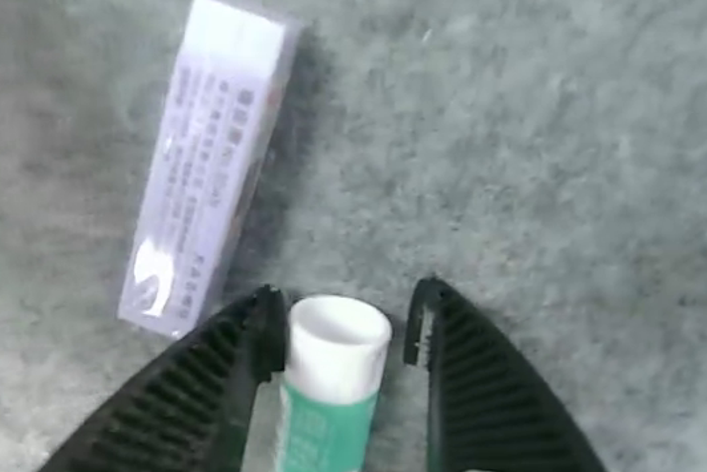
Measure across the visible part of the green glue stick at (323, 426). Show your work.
Actual size ~ 1.7 cm
Endpoints: (279, 421), (369, 433)
Size in pixels = sqrt((369 - 279)**2 + (433 - 421)**2) = 91 px
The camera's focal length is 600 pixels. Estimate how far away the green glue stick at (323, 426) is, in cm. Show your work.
Distance = focal length * actual size / size in pixels = 600 * 1.7 / 91 = 11.2 cm
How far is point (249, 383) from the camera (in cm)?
10.6
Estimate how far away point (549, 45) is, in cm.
9.8
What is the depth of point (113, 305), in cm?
12.3
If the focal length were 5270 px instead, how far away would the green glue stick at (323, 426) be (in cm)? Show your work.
Distance = focal length * actual size / size in pixels = 5270 * 1.7 / 91 = 98.5 cm
